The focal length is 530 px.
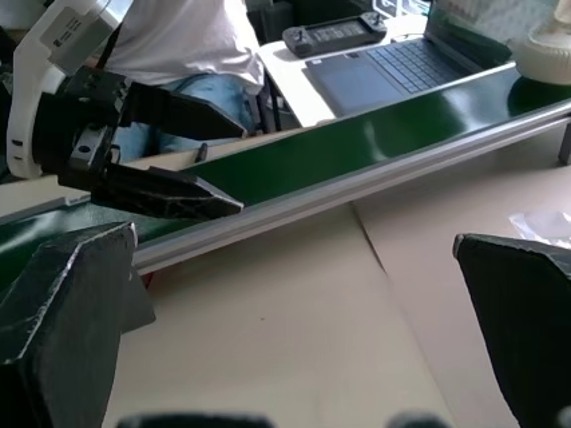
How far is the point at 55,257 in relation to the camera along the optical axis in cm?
7.3

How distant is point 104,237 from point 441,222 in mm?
399

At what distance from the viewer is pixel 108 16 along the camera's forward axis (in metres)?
0.242

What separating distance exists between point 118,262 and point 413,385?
0.933ft

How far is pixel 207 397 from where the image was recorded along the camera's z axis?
1.125 ft

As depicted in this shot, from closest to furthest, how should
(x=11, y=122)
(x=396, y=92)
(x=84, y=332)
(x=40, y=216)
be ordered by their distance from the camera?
(x=84, y=332) < (x=11, y=122) < (x=40, y=216) < (x=396, y=92)

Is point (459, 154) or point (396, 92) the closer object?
point (459, 154)

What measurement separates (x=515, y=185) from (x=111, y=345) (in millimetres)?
461

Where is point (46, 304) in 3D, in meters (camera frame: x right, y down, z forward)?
(-0.030, 0.011, 0.064)

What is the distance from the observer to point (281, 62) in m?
0.954

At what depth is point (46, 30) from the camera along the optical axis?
24.0 centimetres

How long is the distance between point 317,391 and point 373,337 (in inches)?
2.27

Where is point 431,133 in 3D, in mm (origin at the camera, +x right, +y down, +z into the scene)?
(123, -68, 453)

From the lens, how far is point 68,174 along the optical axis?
0.900 ft

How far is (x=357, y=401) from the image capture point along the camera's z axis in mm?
331

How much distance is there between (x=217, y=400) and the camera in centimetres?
34.1

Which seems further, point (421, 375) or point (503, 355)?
point (421, 375)

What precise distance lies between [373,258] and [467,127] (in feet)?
0.451

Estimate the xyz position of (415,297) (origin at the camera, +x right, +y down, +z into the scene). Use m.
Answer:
(0.095, 0.062, 0.394)

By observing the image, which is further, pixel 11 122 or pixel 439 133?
pixel 439 133

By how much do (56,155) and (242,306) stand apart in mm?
188

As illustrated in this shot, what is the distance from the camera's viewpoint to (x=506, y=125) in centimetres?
45.4

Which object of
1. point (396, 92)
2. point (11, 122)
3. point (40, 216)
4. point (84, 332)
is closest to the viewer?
point (84, 332)
